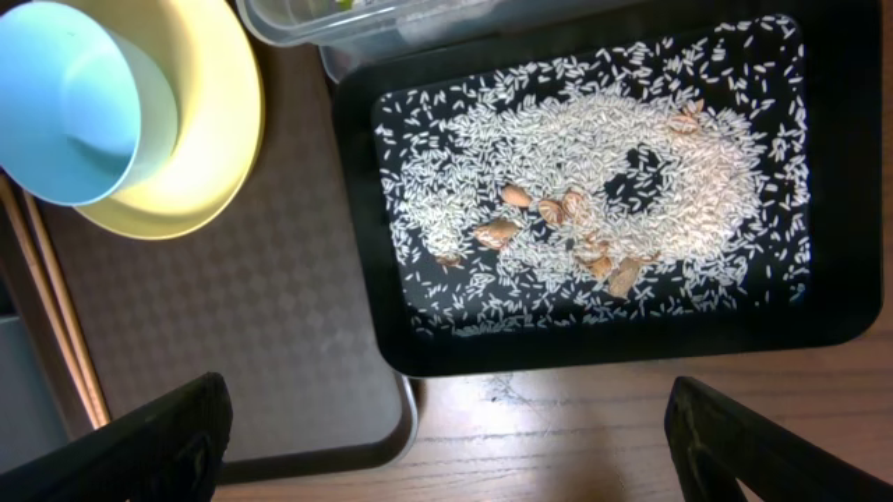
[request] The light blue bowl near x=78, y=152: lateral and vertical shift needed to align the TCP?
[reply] Left by 0.263 metres, up by 0.001 metres.
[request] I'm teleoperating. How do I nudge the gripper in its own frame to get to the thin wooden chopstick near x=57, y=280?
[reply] Left by 0.307 metres, down by 0.100 metres, forward by 0.239 metres.
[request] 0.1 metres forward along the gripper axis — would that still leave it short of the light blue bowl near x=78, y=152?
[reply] Yes.
